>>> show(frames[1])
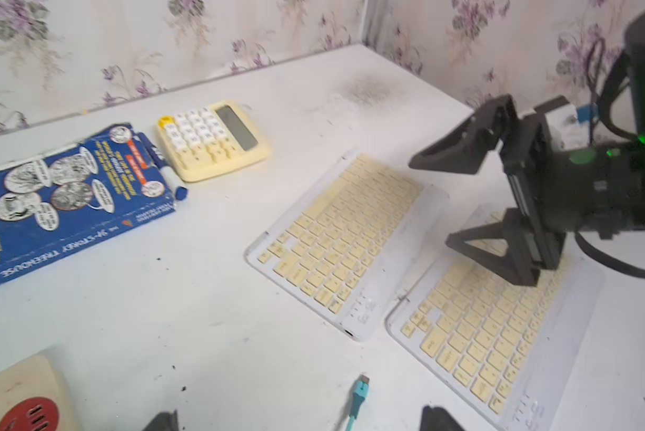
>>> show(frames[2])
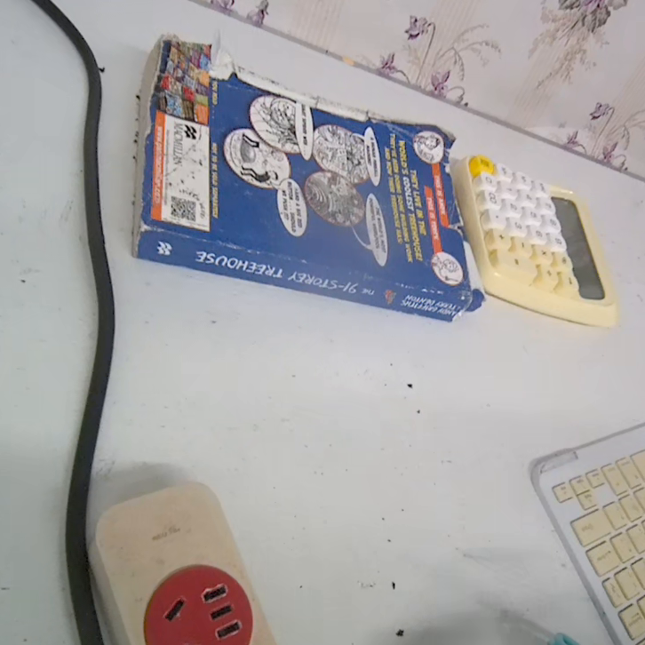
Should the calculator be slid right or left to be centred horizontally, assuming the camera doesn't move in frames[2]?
Left.
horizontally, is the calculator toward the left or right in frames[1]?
Left.
